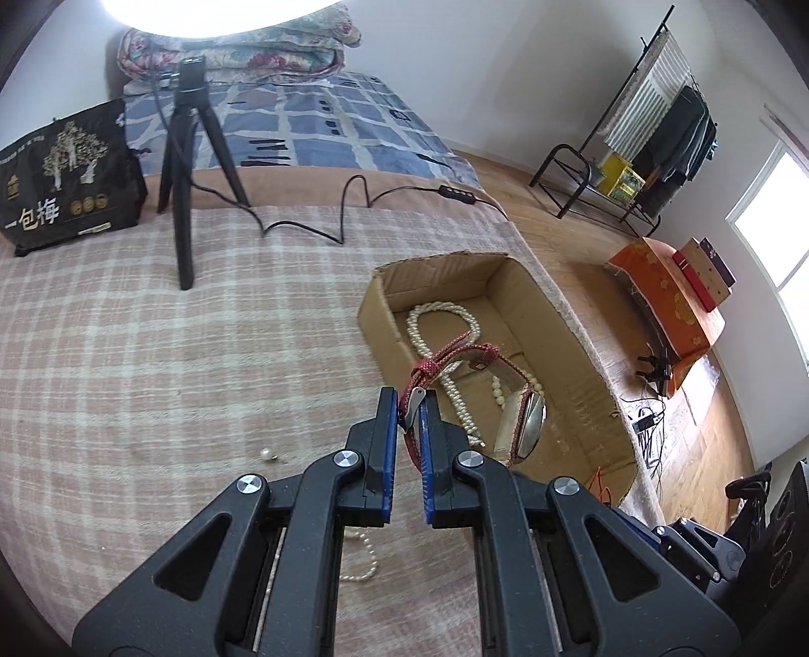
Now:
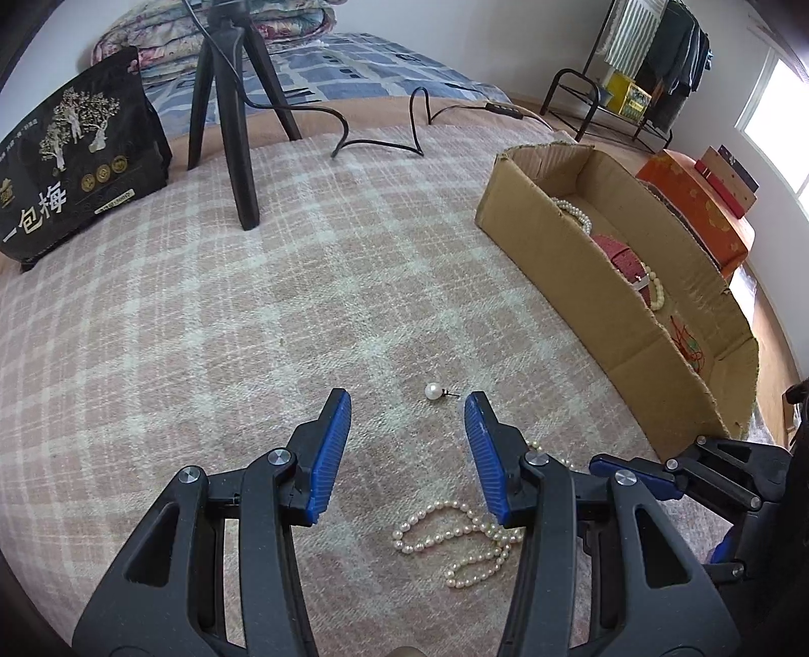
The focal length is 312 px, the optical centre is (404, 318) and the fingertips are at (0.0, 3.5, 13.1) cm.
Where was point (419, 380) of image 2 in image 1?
[260, 444]
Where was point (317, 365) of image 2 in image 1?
[197, 414]
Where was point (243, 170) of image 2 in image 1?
[184, 239]
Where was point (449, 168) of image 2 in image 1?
[362, 259]
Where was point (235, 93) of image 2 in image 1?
[183, 174]
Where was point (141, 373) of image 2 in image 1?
[90, 384]
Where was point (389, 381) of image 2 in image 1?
[239, 438]
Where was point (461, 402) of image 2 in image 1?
[287, 467]
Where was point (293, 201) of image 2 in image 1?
[219, 274]
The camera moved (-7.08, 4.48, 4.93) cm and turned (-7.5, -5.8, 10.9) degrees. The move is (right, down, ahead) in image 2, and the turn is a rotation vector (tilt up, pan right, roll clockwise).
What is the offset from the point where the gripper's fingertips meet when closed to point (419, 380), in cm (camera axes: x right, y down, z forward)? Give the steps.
Match in image 1: (260, 444)
Lens distortion: too large to triangulate
Estimated depth ≈ 15.4 cm
Right of the camera = (x - centre x) · depth / focal length = (419 - 404) · 15.4 / 312 = 0.7 cm
Down from the camera = (y - centre y) · depth / focal length = (380 - 318) · 15.4 / 312 = 3.1 cm
From the fingertips = (right, down, depth) - fingertips = (0.7, 3.1, 15.4) - (0.0, 3.5, 13.1) = (0.7, -0.4, 2.3) cm
Would the fingertips close on that exact spot? no
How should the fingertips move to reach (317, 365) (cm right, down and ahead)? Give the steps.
Match in image 1: (197, 414)
Lens distortion: too large to triangulate
Estimated depth ≈ 14.9 cm
Right of the camera ≈ -4.3 cm
Down from the camera ≈ 2.3 cm
From the fingertips = (right, down, depth) - fingertips = (-4.3, 2.3, 14.9) - (0.0, 3.5, 13.1) = (-4.3, -1.2, 1.8) cm
Would the fingertips close on that exact spot? no
